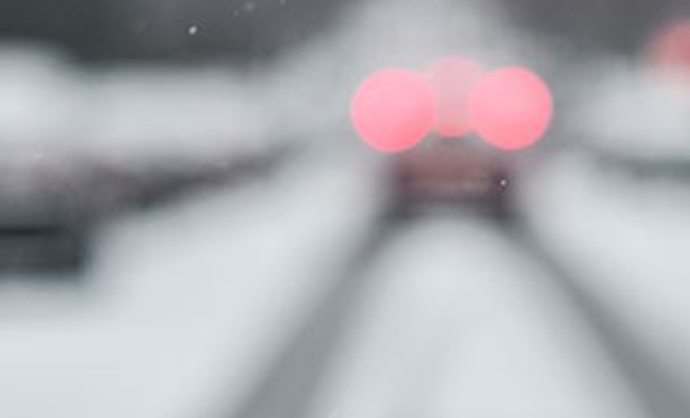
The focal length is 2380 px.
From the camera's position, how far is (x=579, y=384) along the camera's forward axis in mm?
13205

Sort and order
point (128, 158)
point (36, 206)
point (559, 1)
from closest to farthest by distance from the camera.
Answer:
point (36, 206)
point (128, 158)
point (559, 1)

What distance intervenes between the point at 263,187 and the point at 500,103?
12.7 m

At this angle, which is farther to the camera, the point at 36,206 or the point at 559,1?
the point at 559,1

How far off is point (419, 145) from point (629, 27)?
142 ft

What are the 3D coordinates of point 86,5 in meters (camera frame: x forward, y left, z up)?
(56.80, 6.16, 4.86)

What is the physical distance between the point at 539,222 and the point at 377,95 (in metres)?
4.30

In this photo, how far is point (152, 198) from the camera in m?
32.4

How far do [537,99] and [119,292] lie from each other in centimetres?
1246

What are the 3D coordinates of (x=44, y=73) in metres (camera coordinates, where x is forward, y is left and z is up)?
(20.42, 2.57, 1.16)

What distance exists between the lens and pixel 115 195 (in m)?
29.4

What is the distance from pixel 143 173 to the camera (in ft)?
104

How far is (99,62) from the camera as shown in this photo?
59.1 m

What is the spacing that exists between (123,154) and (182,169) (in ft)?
10.4

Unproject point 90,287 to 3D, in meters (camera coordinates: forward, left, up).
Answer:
(19.12, 2.04, -0.63)

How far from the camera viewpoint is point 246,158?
127 ft

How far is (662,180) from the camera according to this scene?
38.5 metres

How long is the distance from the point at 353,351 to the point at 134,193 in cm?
1627

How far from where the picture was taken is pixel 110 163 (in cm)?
2992

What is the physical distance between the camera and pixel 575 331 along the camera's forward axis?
16191 millimetres

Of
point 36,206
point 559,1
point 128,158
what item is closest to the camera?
point 36,206

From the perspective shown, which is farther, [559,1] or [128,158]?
[559,1]
